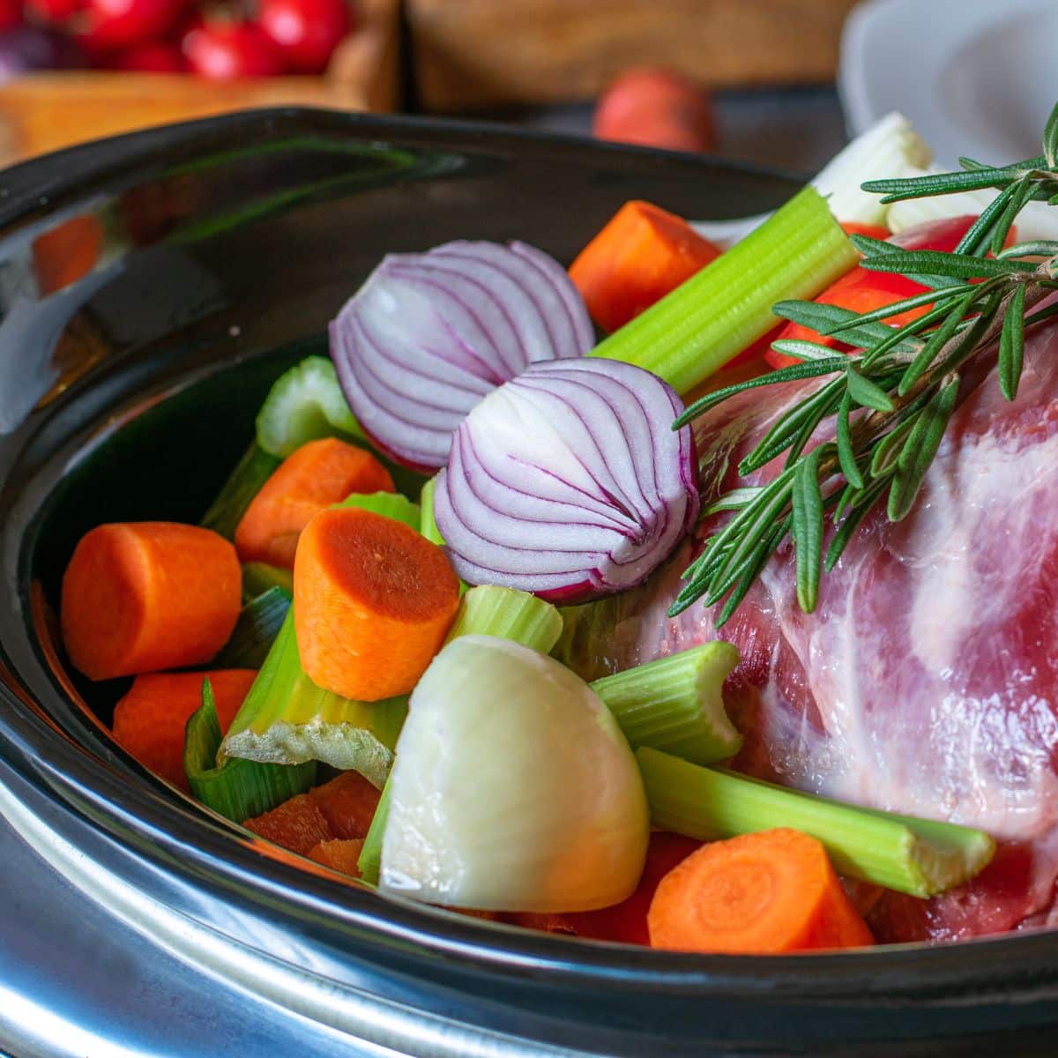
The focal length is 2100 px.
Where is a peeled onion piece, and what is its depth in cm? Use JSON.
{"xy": [512, 788], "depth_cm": 43.3}
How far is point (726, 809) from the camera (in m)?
0.460
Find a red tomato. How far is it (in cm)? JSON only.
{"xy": [877, 286], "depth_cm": 54.2}
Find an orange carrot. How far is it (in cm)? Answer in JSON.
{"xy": [756, 898], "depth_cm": 43.3}
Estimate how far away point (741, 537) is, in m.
0.465
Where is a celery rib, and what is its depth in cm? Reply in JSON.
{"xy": [816, 816], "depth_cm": 44.6}
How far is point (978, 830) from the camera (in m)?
0.441
